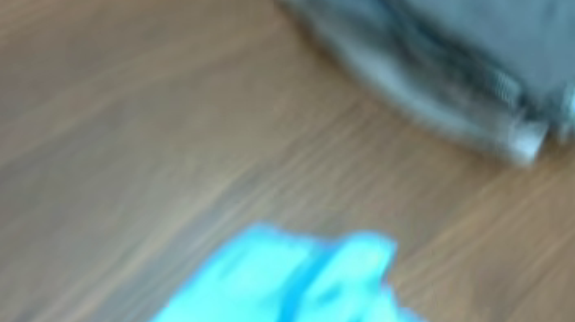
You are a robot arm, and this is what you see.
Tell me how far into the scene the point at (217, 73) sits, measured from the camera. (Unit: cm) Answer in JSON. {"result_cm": 42.7}
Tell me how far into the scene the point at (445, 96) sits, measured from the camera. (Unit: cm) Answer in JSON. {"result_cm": 39.7}
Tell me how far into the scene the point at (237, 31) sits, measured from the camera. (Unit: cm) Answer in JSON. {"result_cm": 44.6}
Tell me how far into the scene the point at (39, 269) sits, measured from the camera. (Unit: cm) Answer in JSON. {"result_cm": 35.3}
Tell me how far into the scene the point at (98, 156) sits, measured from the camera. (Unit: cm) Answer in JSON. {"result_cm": 39.0}
